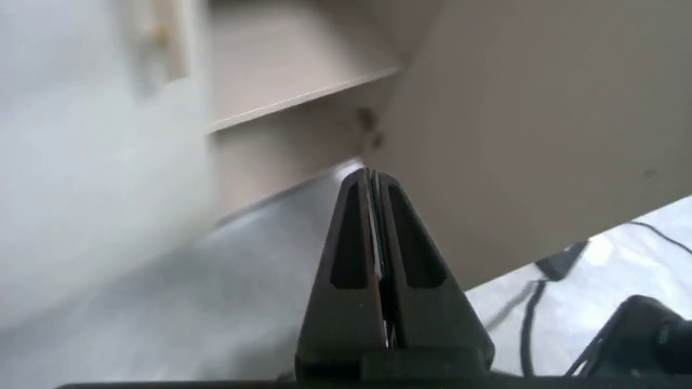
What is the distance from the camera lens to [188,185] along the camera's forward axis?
51.8cm

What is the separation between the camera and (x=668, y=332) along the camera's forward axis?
47.0 centimetres

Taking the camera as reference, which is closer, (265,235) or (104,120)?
(104,120)

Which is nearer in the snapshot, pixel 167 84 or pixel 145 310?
pixel 167 84

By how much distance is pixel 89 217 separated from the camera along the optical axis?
1.449 ft

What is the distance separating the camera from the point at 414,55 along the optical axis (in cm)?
61.7

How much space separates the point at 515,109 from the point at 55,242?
2.206 ft

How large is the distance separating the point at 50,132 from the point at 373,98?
571 millimetres

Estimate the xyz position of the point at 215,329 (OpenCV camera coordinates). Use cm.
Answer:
(-26.9, 27.5, 73.4)

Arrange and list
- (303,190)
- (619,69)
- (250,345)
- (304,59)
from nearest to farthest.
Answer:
1. (619,69)
2. (304,59)
3. (250,345)
4. (303,190)

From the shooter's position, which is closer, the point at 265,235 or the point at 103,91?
the point at 103,91

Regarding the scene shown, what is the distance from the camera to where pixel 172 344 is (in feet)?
2.284

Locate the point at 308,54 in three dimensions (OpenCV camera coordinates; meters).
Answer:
(-0.059, -0.241, 0.589)

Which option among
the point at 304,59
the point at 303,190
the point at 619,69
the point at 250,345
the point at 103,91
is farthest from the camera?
the point at 303,190

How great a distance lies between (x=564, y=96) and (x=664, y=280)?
1149mm

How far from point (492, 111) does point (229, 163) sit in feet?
1.764

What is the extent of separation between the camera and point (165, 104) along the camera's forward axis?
36.2cm

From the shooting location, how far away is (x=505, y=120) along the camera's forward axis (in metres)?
0.565

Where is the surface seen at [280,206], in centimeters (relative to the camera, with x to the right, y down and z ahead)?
(-16.2, 2.2, 90.3)

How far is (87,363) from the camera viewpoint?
63.9cm

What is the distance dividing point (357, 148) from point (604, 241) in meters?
0.928

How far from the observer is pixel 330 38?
24.72 inches

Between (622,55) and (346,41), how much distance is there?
1.356ft
